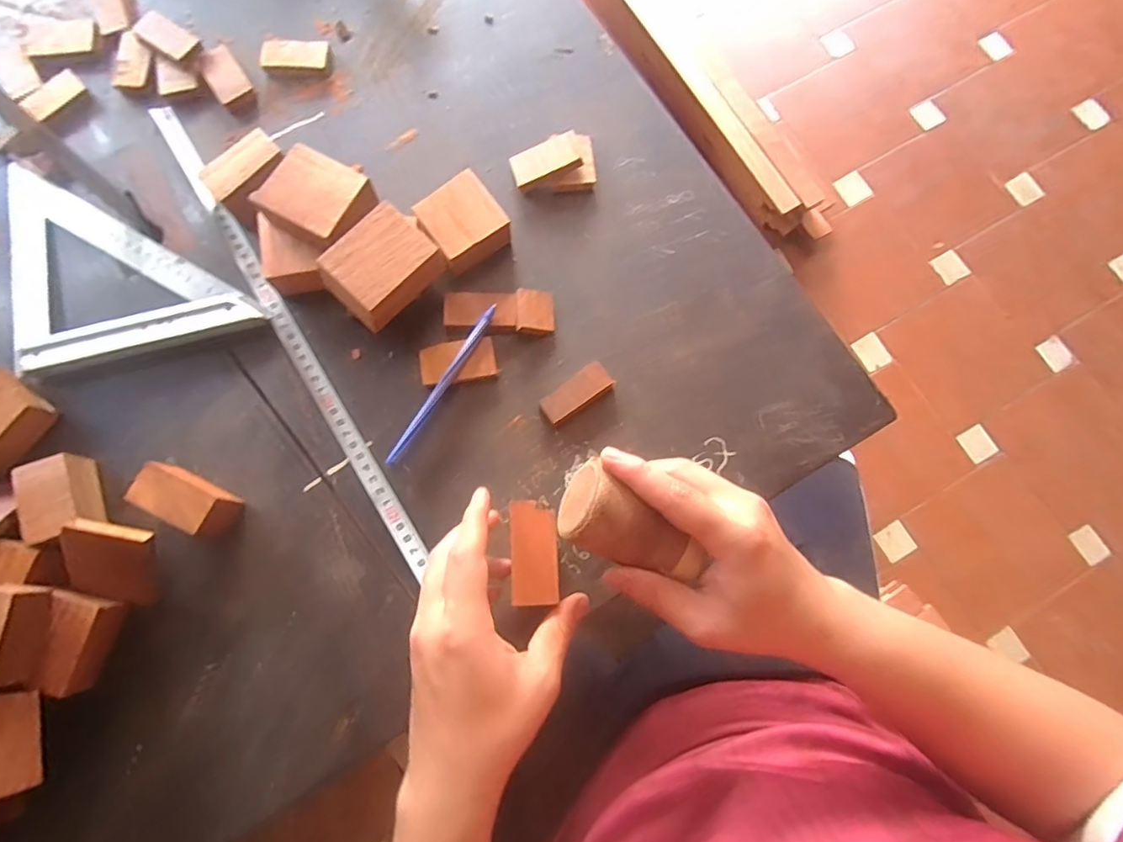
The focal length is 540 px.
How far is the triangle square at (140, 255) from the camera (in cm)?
42.3
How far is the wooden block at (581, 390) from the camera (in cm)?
39.6
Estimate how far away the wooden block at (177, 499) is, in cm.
37.0
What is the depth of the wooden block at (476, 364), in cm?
40.4
